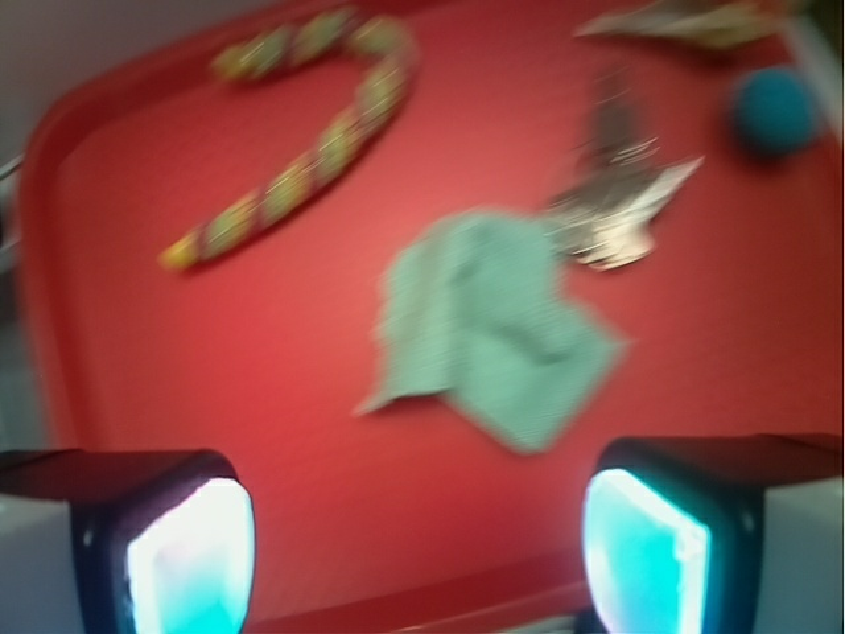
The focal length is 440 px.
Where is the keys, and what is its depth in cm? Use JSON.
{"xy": [618, 210], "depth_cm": 19.4}
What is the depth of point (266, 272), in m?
0.206
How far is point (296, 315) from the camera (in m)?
0.203
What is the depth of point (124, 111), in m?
0.218
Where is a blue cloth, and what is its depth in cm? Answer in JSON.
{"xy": [491, 326], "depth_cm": 18.8}
